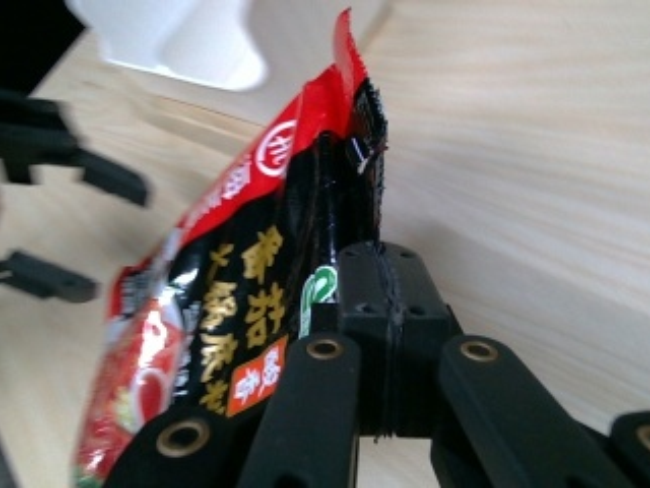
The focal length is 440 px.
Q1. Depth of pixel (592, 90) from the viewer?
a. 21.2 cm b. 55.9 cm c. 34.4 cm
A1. a. 21.2 cm

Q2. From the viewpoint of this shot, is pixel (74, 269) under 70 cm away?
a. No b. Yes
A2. b. Yes

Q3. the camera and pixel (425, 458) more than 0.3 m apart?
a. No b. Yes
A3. a. No

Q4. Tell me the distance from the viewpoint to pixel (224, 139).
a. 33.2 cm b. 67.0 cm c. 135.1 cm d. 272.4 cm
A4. a. 33.2 cm

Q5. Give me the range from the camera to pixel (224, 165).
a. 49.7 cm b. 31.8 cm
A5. b. 31.8 cm

